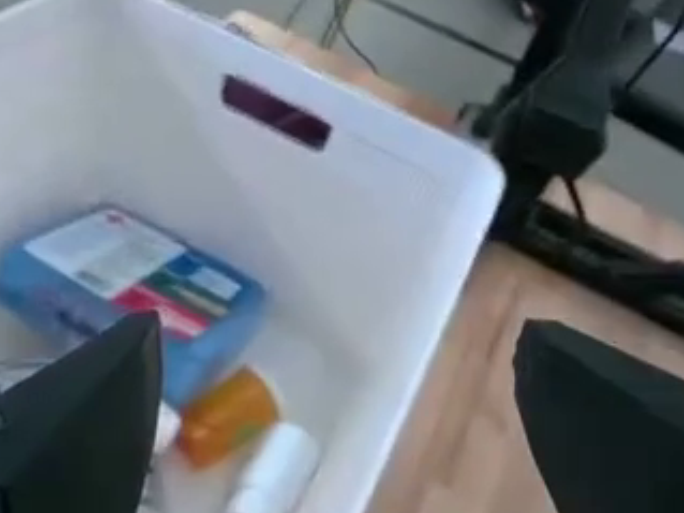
Prompt: Give me the depth of the blue box near column 131, row 280. (Unit: mm)
Response: About 451 millimetres.

Prompt: how far is the spot at column 423, row 387 from the orange bottle near column 228, row 413 in real life
(Unit: mm)
Response: About 177 millimetres.

Prompt: Let me know the depth of the white bottle near column 271, row 484. (Unit: mm)
Response: About 413 millimetres.

Prompt: So how far away from us is the orange bottle near column 228, row 413 in this picture in mm?
Response: About 446 millimetres.

Prompt: Let me check the distance from the white bottle near column 271, row 484 to the blue box near column 131, row 280. (Unit: mm)
Response: About 157 millimetres.

